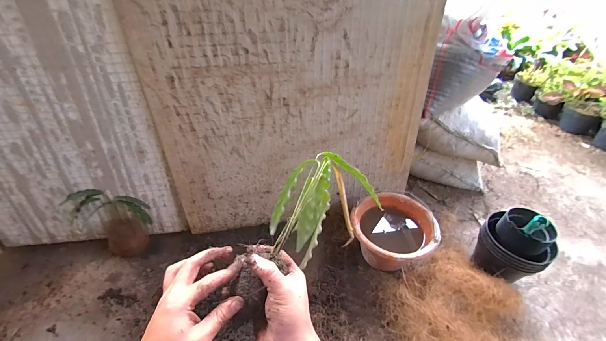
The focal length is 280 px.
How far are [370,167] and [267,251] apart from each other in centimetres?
66.6

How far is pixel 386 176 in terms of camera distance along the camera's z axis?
0.967 meters

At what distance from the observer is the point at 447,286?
2.449ft

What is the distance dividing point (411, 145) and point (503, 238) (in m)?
0.366

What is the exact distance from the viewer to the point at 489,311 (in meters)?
0.709

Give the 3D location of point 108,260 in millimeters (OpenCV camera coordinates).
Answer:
(-635, 295, 901)

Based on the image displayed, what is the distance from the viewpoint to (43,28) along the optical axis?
608 mm

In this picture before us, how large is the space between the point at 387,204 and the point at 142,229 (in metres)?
0.821

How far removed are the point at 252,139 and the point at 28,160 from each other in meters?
0.625

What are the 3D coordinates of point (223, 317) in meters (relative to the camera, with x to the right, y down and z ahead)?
(-0.082, 0.152, 0.284)

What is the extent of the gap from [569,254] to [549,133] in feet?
2.669

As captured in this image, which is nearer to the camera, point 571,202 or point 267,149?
point 267,149

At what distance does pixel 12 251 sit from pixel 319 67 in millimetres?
1165

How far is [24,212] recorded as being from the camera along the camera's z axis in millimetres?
859

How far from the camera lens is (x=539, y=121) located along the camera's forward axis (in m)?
1.528

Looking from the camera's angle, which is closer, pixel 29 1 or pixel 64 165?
pixel 29 1

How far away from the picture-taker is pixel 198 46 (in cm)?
66.1

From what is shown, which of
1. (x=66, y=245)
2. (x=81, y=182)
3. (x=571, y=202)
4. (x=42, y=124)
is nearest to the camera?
(x=42, y=124)

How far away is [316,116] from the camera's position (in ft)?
2.708

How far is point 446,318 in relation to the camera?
644 mm

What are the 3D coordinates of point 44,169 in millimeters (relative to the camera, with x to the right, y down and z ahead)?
(-746, -2, 798)

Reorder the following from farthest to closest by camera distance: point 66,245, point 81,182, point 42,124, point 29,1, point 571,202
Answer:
point 571,202
point 66,245
point 81,182
point 42,124
point 29,1
